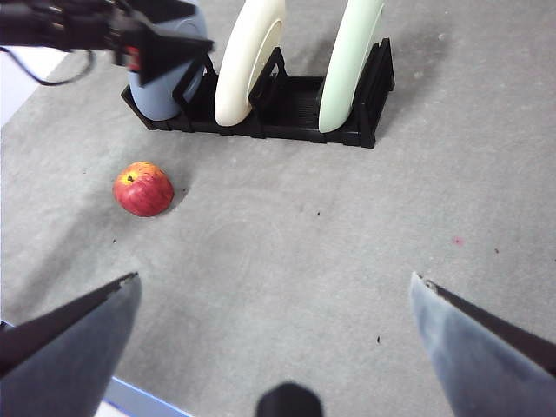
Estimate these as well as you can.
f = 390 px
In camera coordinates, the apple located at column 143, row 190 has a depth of 52.0 cm.
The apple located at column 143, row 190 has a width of 7.7 cm.
